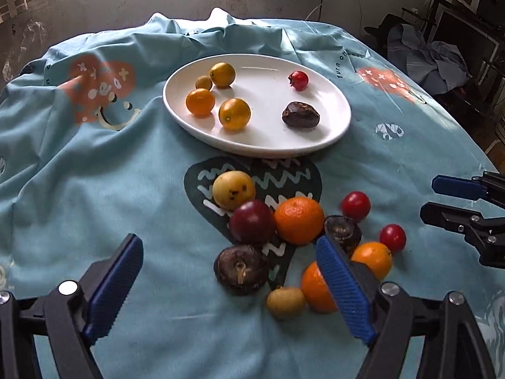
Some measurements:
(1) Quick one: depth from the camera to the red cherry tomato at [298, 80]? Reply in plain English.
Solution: The distance between the lens and the red cherry tomato at [298, 80] is 36.6 cm.
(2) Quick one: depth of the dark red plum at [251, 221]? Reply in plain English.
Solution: The distance between the lens and the dark red plum at [251, 221] is 20.3 cm.
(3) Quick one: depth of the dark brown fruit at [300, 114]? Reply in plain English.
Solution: The distance between the lens and the dark brown fruit at [300, 114] is 30.7 cm.
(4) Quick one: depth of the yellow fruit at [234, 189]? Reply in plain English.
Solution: The distance between the lens and the yellow fruit at [234, 189] is 22.3 cm.
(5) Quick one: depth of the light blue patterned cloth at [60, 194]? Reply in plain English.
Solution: The distance between the lens and the light blue patterned cloth at [60, 194] is 22.5 cm.
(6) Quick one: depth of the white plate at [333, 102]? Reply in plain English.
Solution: The distance between the lens and the white plate at [333, 102] is 34.9 cm.
